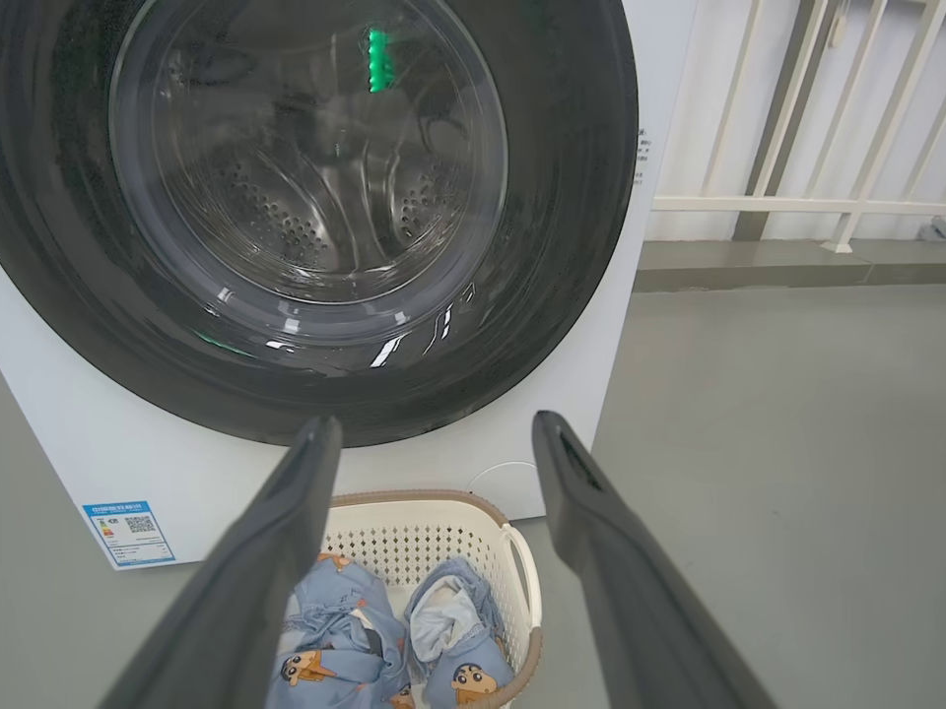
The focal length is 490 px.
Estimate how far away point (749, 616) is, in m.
0.55
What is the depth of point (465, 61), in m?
0.35
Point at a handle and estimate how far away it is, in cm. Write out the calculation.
Location: (514, 538)
Edge pixels: (512, 526), (540, 620)
Apparent size = sqrt((540 - 512)^2 + (620 - 526)^2) = 98 px
Actual size: about 8.8 cm
Distance from the camera = focal length * actual size / apparent size = 490 * 8.8 / 98 = 44.0 cm
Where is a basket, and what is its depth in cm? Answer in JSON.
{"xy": [400, 530], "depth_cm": 54.2}
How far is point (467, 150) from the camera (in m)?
0.40
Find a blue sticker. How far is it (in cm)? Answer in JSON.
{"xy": [124, 523], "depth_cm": 51.6}
